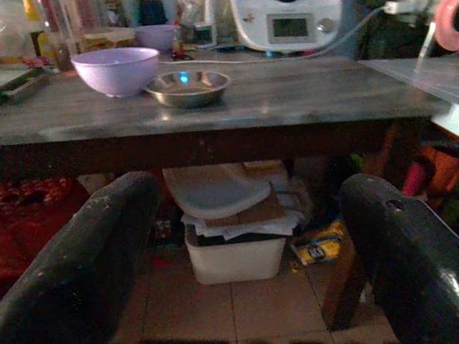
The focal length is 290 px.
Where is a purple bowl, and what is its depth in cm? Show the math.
Position in the image: (118, 72)
Endpoints: (79, 74), (156, 70)
Size in pixels = √((156 − 79)² + (74 − 70)²) = 77 px
Real size ≈ 11.8 cm
Distance = focal length × real size / size in pixels = 290 × 11.8 / 77 = 44.4 cm
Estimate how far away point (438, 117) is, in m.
0.439
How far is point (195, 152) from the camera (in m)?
0.444
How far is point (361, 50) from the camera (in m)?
0.963
